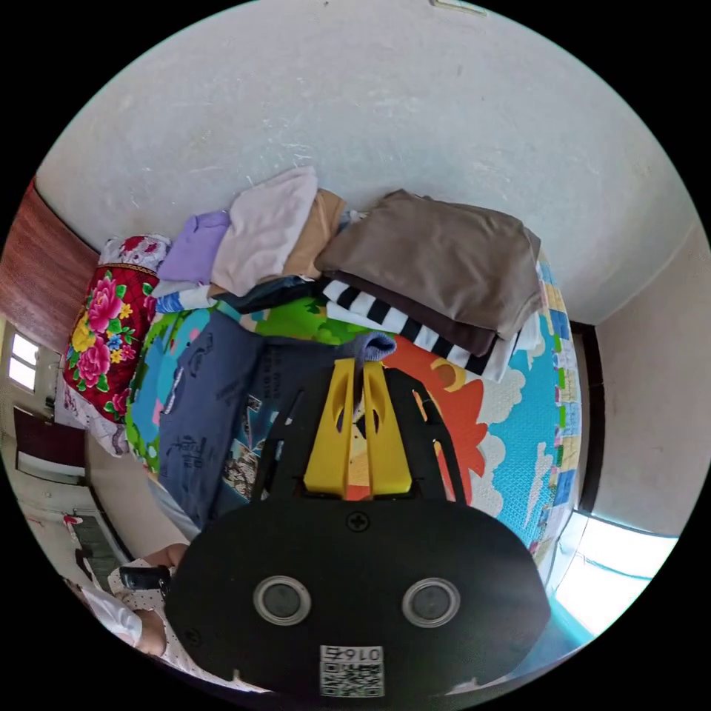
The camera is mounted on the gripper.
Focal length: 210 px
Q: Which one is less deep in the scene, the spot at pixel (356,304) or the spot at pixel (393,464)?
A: the spot at pixel (393,464)
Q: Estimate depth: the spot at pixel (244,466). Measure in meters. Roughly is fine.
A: roughly 0.39 meters
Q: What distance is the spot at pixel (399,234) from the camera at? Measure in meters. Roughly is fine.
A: roughly 0.35 meters
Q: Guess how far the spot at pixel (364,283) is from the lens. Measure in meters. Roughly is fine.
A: roughly 0.35 meters
